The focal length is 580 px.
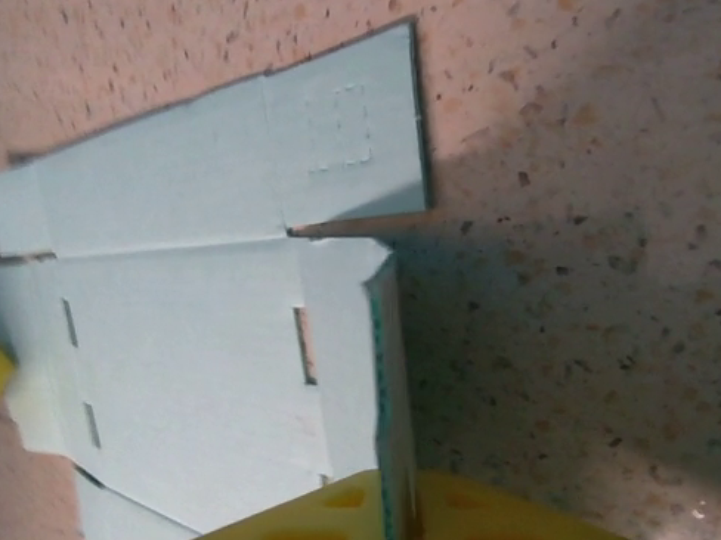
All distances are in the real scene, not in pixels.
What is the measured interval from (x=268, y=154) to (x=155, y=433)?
0.12 meters

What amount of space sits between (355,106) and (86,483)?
0.24m

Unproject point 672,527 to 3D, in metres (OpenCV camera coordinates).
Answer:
(0.051, 0.042, 0.089)

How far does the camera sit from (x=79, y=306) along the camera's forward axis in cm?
23.7

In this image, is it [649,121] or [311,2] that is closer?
[649,121]

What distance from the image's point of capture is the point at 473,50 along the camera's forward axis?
3.96 inches

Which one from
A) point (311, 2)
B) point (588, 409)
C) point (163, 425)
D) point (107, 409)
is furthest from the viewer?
point (107, 409)

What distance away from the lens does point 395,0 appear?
0.361ft

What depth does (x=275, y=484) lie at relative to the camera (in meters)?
0.17

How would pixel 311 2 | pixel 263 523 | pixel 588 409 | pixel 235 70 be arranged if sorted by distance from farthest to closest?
pixel 235 70 > pixel 311 2 > pixel 588 409 > pixel 263 523

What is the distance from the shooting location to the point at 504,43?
0.10 meters

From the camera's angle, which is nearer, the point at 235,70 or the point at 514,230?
the point at 514,230

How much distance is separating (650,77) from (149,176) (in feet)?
0.49

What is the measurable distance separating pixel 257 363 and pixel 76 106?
121mm

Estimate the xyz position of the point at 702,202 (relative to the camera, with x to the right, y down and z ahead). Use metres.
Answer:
(0.049, -0.010, 0.079)

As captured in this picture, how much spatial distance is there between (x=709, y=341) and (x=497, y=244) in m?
0.04

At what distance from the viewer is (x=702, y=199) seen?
0.08 meters

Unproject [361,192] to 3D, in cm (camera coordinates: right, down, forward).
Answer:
(0.0, -1.6, 12.3)

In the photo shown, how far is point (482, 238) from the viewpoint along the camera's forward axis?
0.348ft

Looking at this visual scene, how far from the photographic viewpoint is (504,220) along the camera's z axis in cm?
10.2

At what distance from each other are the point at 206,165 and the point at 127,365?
0.309 ft

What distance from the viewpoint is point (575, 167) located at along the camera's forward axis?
0.09 meters
